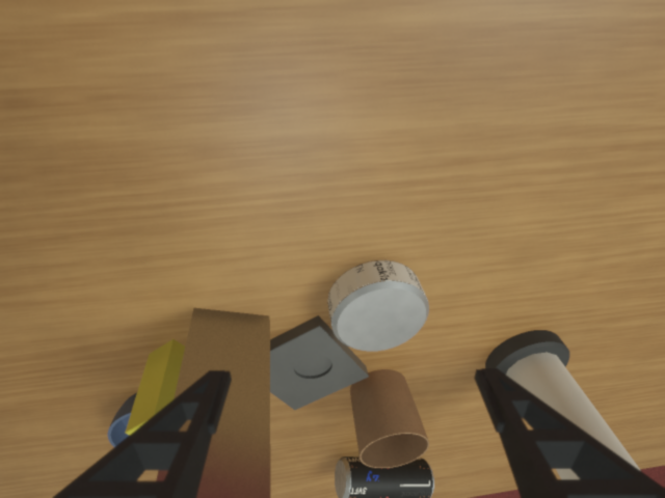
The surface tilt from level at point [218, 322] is 90°.
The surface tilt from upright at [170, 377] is 0°.
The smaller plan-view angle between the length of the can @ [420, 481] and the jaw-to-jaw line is 20°.
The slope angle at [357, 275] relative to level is 90°.
